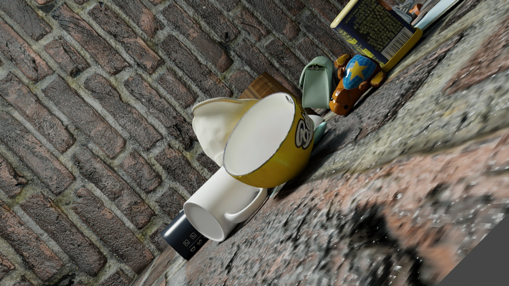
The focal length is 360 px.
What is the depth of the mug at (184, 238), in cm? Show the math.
Edge pixels: (170, 222), (198, 249)
Real span parallel to the image plane ≈ 7.6 cm
Apparent span = √((198 − 170)² + (249 − 222)²) = 39 px
Depth = focal length × real span ÷ apparent span = 360 × 7.6 ÷ 39 = 70.2 cm
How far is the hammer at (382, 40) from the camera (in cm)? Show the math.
Edge pixels: (347, 4), (406, 54)
Real span parallel to the image plane ≈ 19.1 cm
Apparent span = √((406 − 347)² + (54 − 4)²) = 77 px
Depth = focal length × real span ÷ apparent span = 360 × 19.1 ÷ 77 = 89.3 cm
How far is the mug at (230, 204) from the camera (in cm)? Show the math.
Edge pixels: (209, 239), (262, 188)
Real span parallel to the image plane ≈ 10.3 cm
Apparent span = √((262 − 209)² + (239 − 188)²) = 74 px
Depth = focal length × real span ÷ apparent span = 360 × 10.3 ÷ 74 = 50.1 cm
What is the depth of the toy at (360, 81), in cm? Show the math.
Edge pixels: (346, 53), (346, 115)
Real span parallel to the image plane ≈ 8.8 cm
Apparent span = 115 − 53 = 62 px
Depth = focal length × real span ÷ apparent span = 360 × 8.8 ÷ 62 = 51.1 cm
